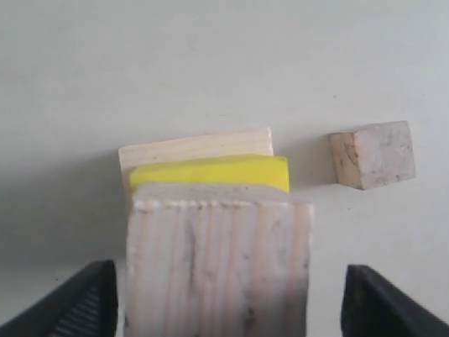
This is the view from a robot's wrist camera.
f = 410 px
To crop this photo so the smallest cube @ (373, 155) is cut out but the large block @ (183, 283) stays in, which side should be trimmed: right or left?
Right
A vertical partition drawn in the image halfway between the smallest cube @ (373, 155) and the large block @ (183, 283) splits the picture in two. Which part holds the large block @ (183, 283): right or left?
Left
